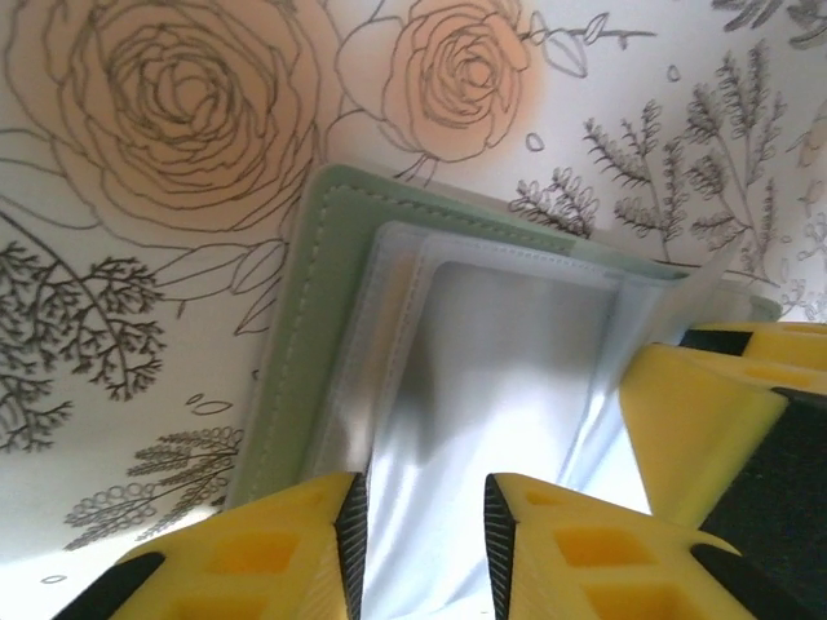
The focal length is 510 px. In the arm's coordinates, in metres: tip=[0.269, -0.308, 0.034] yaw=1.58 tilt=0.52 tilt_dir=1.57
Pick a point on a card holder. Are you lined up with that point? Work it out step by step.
Card holder: at (304, 336)
Where the gripper would land: (403, 464)
Error right in the picture ~ -0.016 m
Error up in the picture ~ 0.031 m
Picture right, in the arm's axes = (cos(yaw), sin(yaw)) = (cos(1.58), sin(1.58)) = (-0.009, 1.000)
Picture up, in the arm's axes = (-sin(yaw), cos(yaw)) = (-1.000, -0.009)
Move = error right * picture right + error up * picture up = -0.016 * (-0.009, 1.000) + 0.031 * (-1.000, -0.009) = (-0.031, -0.016) m
Goal = tip + move = (0.269, -0.308) + (-0.031, -0.016) = (0.238, -0.324) m
Distance to move = sqrt((-0.031)**2 + (-0.016)**2) = 0.035 m
Lined up (within 0.02 m)? 0.035 >= 0.02, so no
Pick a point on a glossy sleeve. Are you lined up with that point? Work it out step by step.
Glossy sleeve: at (517, 375)
Where the gripper would land: (403, 464)
Error right in the picture ~ 0.026 m
Error up in the picture ~ 0.013 m
Picture right, in the arm's axes = (cos(yaw), sin(yaw)) = (cos(1.58), sin(1.58)) = (-0.009, 1.000)
Picture up, in the arm's axes = (-sin(yaw), cos(yaw)) = (-1.000, -0.009)
Move = error right * picture right + error up * picture up = 0.026 * (-0.009, 1.000) + 0.013 * (-1.000, -0.009) = (-0.013, 0.026) m
Goal = tip + move = (0.269, -0.308) + (-0.013, 0.026) = (0.256, -0.282) m
Distance to move = sqrt((-0.013)**2 + 0.026**2) = 0.029 m
Lined up (within 0.02 m)? 0.029 >= 0.02, so no
